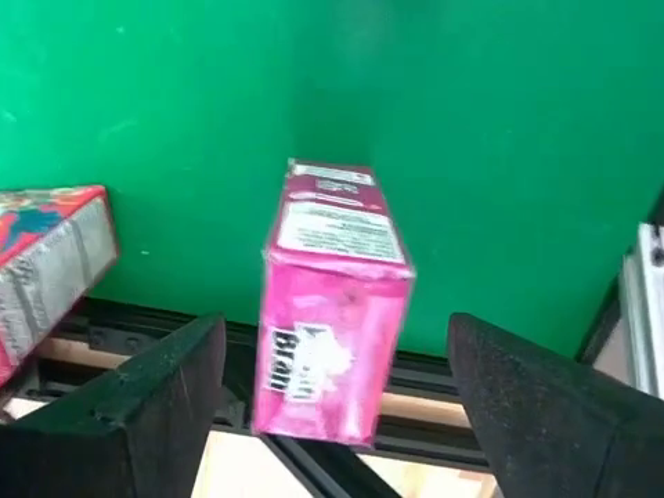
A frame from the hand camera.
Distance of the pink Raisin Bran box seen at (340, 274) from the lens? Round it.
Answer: 0.13m
